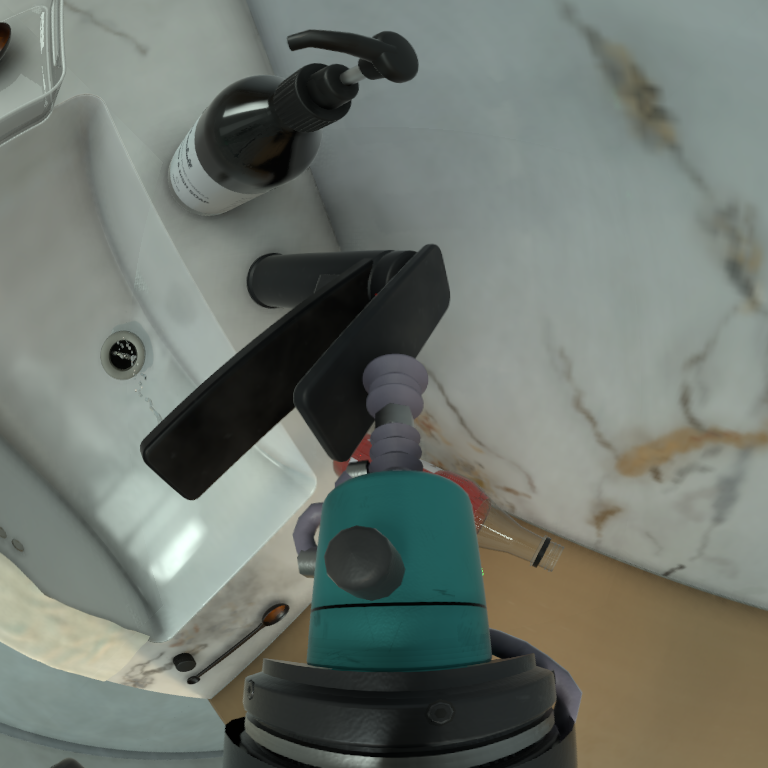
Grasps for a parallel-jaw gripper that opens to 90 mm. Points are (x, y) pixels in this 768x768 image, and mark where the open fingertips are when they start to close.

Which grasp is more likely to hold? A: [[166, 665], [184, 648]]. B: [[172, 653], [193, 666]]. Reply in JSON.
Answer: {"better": "B", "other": "slips"}

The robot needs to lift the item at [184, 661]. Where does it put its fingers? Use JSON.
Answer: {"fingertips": [[166, 665], [198, 654]]}

